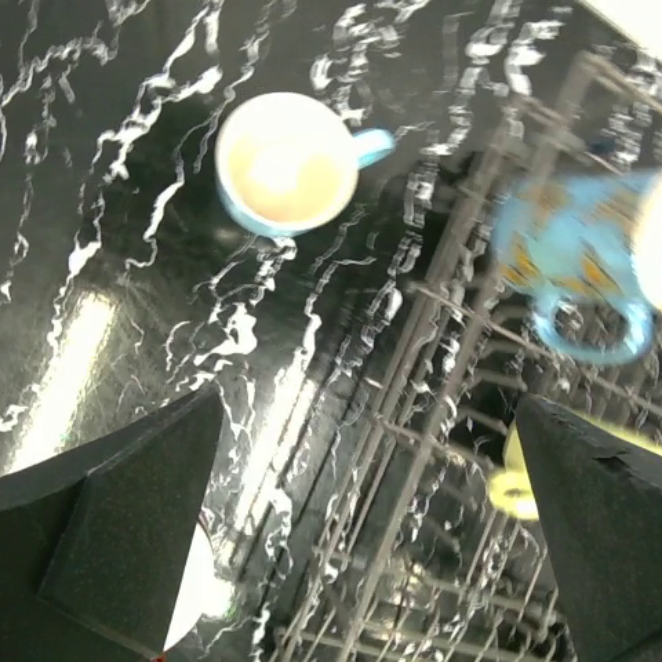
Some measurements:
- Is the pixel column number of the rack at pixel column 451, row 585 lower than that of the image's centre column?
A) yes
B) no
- B
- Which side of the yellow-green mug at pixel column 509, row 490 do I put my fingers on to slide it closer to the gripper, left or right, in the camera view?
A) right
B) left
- A
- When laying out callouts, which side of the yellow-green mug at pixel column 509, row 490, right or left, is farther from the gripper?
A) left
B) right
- B
